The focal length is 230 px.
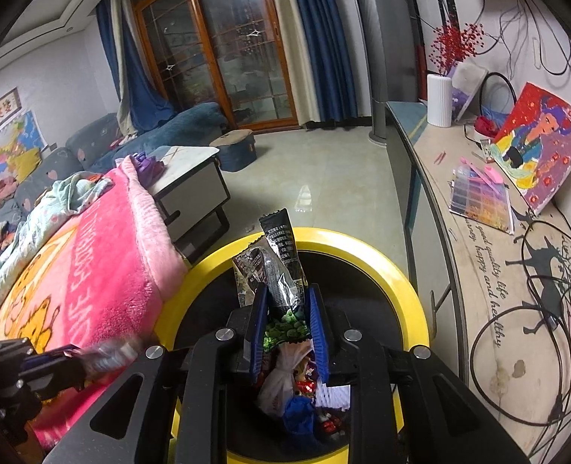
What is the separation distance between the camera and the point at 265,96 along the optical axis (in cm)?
214.2

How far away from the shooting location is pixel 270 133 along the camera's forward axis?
7.139ft

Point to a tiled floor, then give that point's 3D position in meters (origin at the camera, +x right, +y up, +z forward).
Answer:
(326, 174), at (0.253, 0.351, 1.373)

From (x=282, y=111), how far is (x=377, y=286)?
2396mm

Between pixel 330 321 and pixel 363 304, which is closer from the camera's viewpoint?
pixel 330 321

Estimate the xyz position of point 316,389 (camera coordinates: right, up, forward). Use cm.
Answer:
(4.8, -24.3, 29.3)

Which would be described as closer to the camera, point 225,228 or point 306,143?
point 225,228

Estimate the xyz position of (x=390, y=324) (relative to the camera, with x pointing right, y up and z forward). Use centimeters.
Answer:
(10.4, -9.2, 19.9)

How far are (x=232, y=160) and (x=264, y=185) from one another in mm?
395

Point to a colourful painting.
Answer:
(539, 145)

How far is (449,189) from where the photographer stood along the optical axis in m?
0.393

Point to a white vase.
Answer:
(439, 96)

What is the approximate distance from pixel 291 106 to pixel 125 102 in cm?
186.3

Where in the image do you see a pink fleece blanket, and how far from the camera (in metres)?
(101, 258), 0.254 metres

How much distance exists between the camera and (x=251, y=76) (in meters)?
2.005

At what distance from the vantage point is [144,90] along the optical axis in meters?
1.912

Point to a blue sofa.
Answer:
(176, 126)

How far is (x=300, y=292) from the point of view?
0.110 meters

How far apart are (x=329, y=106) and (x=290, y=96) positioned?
1.562ft

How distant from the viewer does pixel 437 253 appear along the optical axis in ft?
1.254

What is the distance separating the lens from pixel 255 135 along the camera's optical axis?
2236 millimetres
